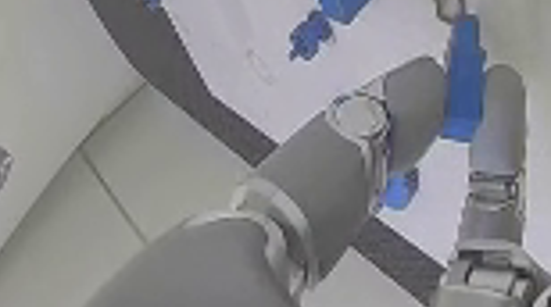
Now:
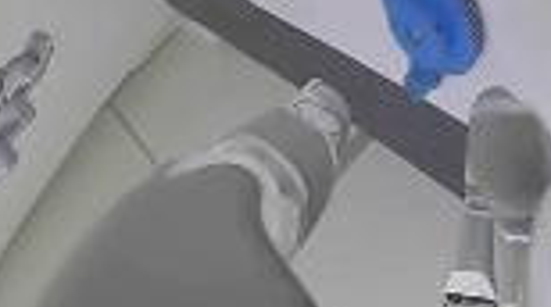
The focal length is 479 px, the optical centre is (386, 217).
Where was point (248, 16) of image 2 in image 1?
[210, 104]
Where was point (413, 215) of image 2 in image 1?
[375, 277]
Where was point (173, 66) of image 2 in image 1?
[143, 117]
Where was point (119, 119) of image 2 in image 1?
[90, 167]
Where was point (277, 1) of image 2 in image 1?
[235, 101]
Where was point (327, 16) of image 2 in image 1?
[280, 127]
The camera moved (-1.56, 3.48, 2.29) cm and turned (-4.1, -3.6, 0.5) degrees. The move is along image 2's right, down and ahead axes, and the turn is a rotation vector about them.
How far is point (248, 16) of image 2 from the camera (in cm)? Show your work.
Match in image 1: (210, 104)
Lens distortion: too large to triangulate
Depth by eye ≈ 44.3 cm
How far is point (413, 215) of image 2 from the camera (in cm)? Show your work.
Match in image 1: (375, 277)
Lens distortion: too large to triangulate
Depth by eye ≈ 107.6 cm
